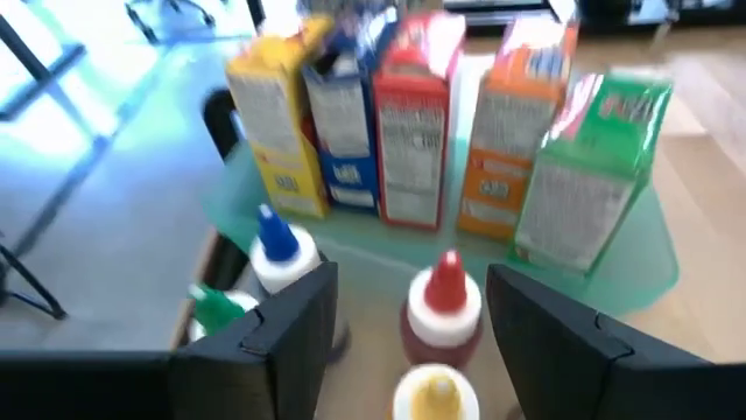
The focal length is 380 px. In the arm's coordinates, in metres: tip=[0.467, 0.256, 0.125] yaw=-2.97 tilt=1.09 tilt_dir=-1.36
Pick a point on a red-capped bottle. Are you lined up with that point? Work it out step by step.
Red-capped bottle: pixel (444, 310)
Going straight down, the gripper lands at: (412, 337)
Gap right in the image ≈ 0.011 m
Gap up in the image ≈ 0.005 m
Image right, in the arm's axes = (cos(yaw), sin(yaw)) = (cos(-2.97), sin(-2.97)) = (-0.985, -0.171)
Image up, in the arm's axes = (-sin(yaw), cos(yaw)) = (0.171, -0.985)
Move = gap right × image right + gap up × image up = 0.011 × (-0.985, -0.171) + 0.005 × (0.171, -0.985) = (-0.010, -0.007) m
New position = tip + move = (0.467, 0.256) + (-0.010, -0.007) = (0.457, 0.249) m
Distance to move = √((-0.010)² + (-0.007)²) = 0.012 m
Lined up (within 0.02 m)? 0.012 < 0.02, so yes
